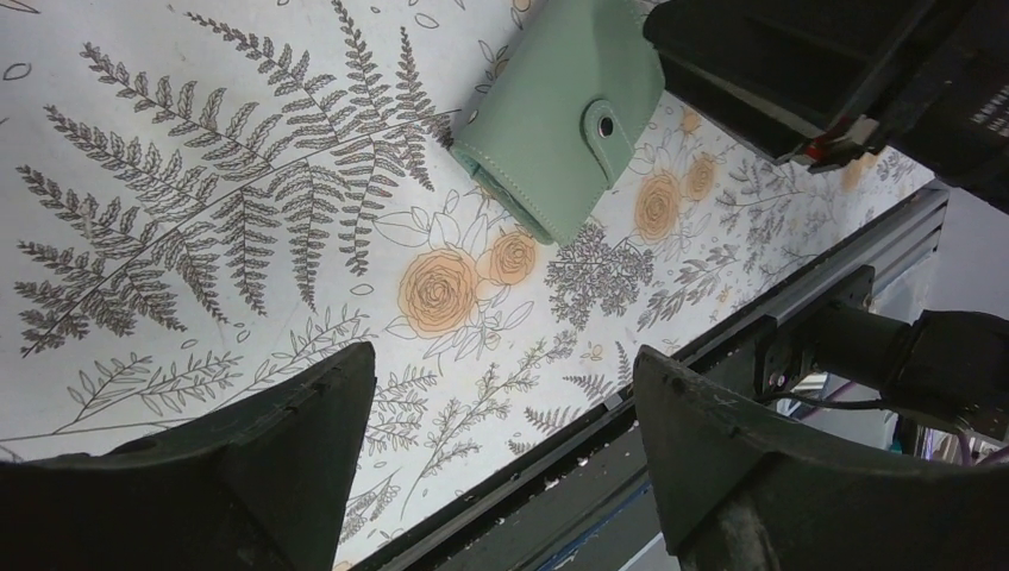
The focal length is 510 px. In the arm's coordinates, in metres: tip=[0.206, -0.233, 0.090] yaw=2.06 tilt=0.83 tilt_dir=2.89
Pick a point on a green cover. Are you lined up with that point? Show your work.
Green cover: at (580, 77)
Spot straight below the gripper: (385, 291)
Gap right in the picture ≈ 0.079 m
Gap up in the picture ≈ 0.085 m
Picture right, in the arm's axes = (cos(yaw), sin(yaw)) = (cos(2.06), sin(2.06)) = (-0.470, 0.883)
Picture up, in the arm's axes = (-sin(yaw), cos(yaw)) = (-0.883, -0.470)
Move = gap right × picture right + gap up × picture up = 0.079 × (-0.470, 0.883) + 0.085 × (-0.883, -0.470) = (-0.112, 0.030) m
Target = tip + move = (0.206, -0.233) + (-0.112, 0.030) = (0.094, -0.203) m
Length of the move = √((-0.112)² + 0.030²) = 0.116 m
Lined up (within 0.02 m)? 0.116 ≥ 0.02, so no
